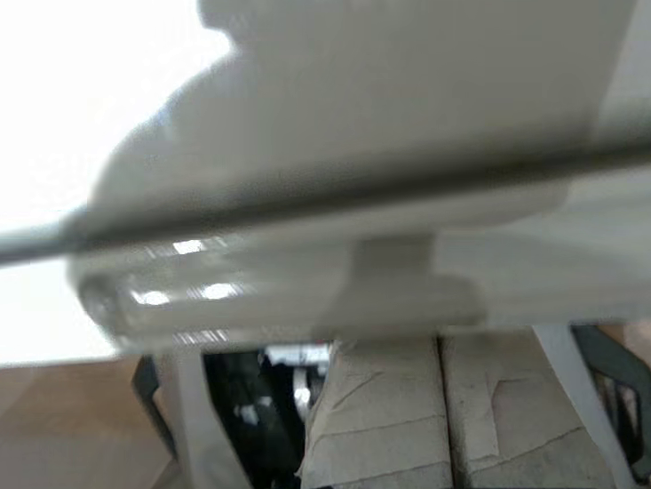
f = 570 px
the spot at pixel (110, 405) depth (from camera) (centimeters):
112.1
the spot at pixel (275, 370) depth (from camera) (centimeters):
65.1
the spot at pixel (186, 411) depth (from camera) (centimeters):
66.4
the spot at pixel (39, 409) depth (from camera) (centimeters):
120.9
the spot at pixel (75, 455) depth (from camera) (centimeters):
118.0
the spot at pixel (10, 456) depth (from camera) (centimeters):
125.1
